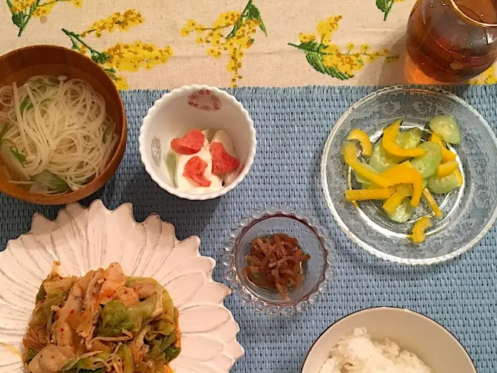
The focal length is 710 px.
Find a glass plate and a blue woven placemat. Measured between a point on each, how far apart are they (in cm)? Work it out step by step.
Glass plate: at (455, 204), depth ≈ 54.3 cm
Blue woven placemat: at (277, 341), depth ≈ 53.2 cm
Gap across the image ≈ 17.1 cm
Depth gap = 54.3 - 53.2 = 1.1 cm
Distance = √(gap across the image² + depth gap²) = √(17.1² + 1.1²) = 17.1 cm
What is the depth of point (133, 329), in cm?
48.3
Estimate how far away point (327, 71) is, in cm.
56.1
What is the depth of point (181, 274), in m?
0.51
